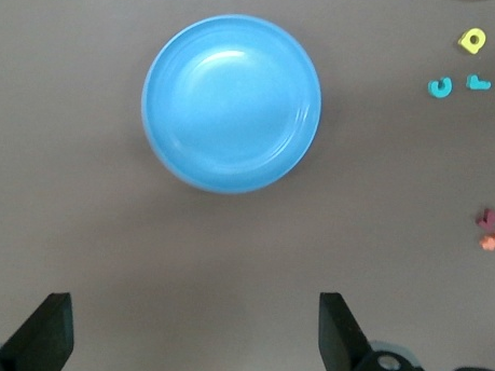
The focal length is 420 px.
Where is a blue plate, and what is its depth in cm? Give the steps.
Position in the image: (231, 101)
Edge pixels: (167, 167), (295, 40)
Span in pixels = sqrt((295 - 167)**2 + (167 - 40)**2) = 180 px
Actual span ~ 19.9 cm
Distance from the camera = focal length * actual span / span in pixels = 420 * 19.9 / 180 = 46.4 cm
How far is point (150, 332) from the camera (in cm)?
54.8
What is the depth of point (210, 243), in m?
0.523
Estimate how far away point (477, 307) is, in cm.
56.0
